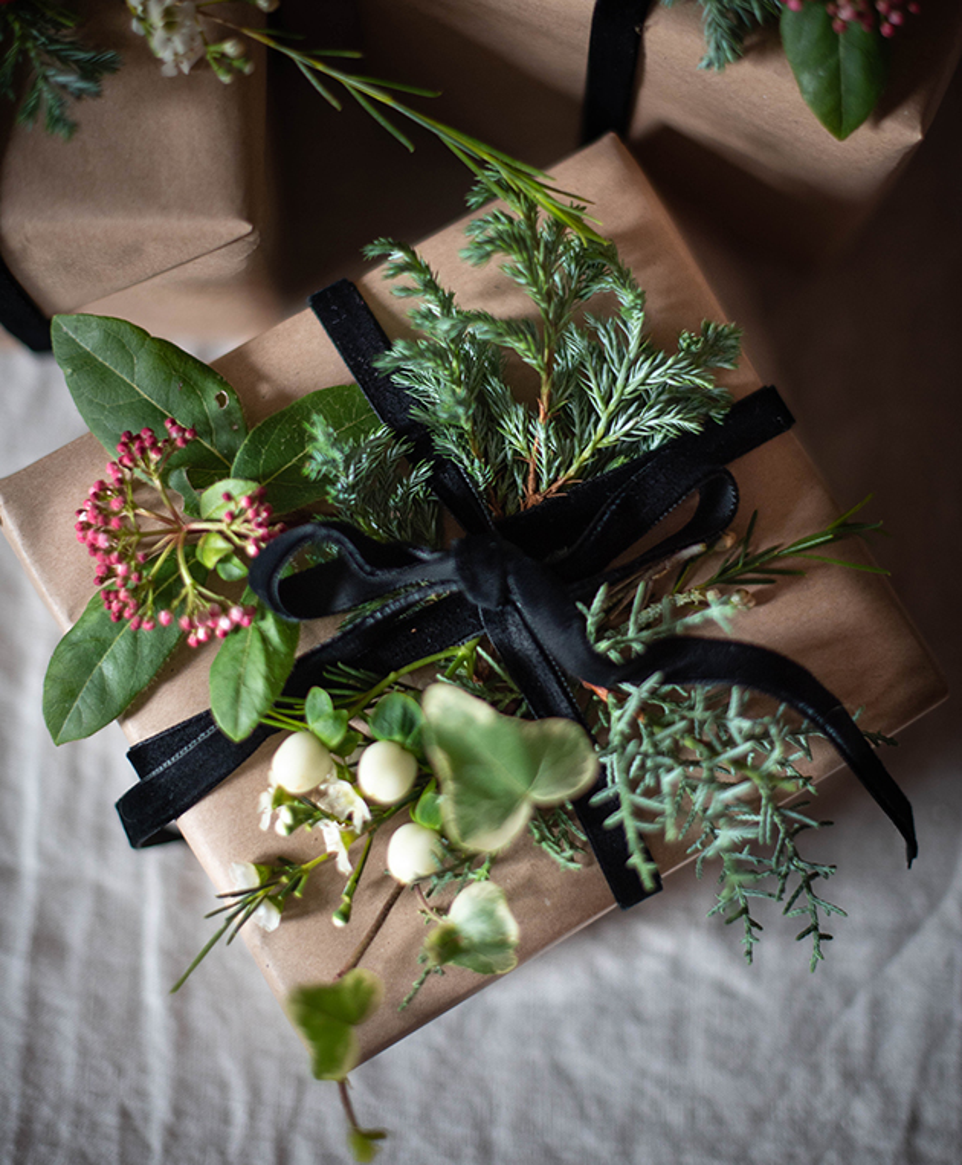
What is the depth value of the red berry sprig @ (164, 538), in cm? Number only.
28
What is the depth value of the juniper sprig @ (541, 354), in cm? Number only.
27
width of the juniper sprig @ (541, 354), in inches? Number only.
4
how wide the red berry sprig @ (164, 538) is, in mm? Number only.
55
